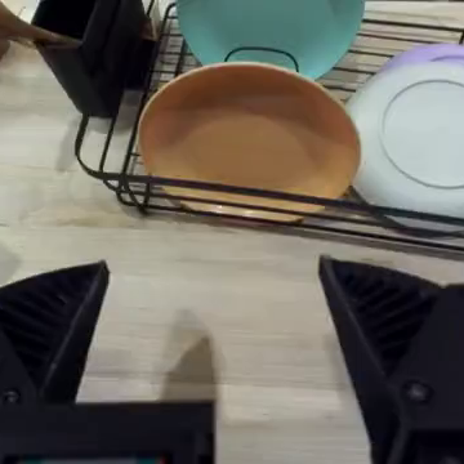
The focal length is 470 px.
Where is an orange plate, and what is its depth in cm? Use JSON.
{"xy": [248, 135], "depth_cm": 38.7}
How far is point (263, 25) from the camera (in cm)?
47.9
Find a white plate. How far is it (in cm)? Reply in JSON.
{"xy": [447, 132], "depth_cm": 42.8}
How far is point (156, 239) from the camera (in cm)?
45.2
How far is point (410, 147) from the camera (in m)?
0.43
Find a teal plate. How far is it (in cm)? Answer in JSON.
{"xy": [268, 30], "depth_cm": 48.2}
